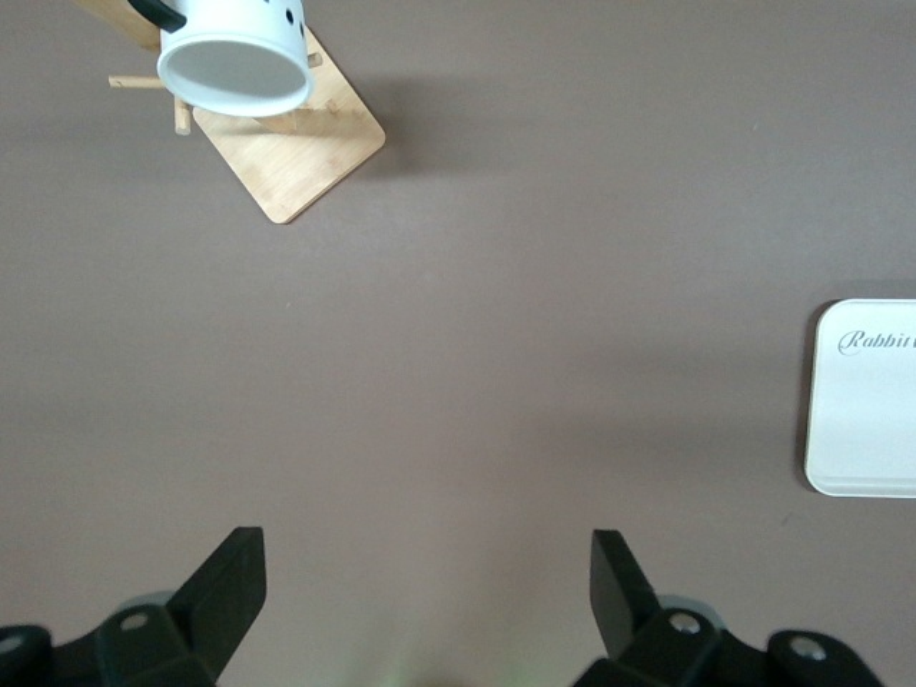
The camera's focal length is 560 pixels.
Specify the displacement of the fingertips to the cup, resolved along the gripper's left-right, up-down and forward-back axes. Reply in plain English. Should be 12.9 centimetres to the left, 22.3 centimetres up and 18.9 centimetres forward.
